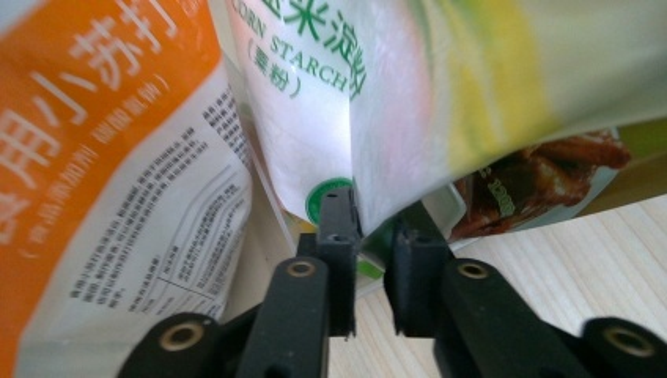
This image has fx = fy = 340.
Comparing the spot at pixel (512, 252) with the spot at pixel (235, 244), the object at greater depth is the spot at pixel (512, 252).
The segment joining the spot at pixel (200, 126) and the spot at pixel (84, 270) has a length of 50 mm.
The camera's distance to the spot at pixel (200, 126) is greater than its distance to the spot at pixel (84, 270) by 22 mm.
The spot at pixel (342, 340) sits 172 mm from the camera.
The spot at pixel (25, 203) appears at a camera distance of 70 mm.
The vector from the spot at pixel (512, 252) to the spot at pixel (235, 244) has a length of 137 mm.
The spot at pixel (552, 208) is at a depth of 99 mm.
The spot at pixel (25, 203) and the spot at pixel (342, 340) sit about 143 mm from each other.
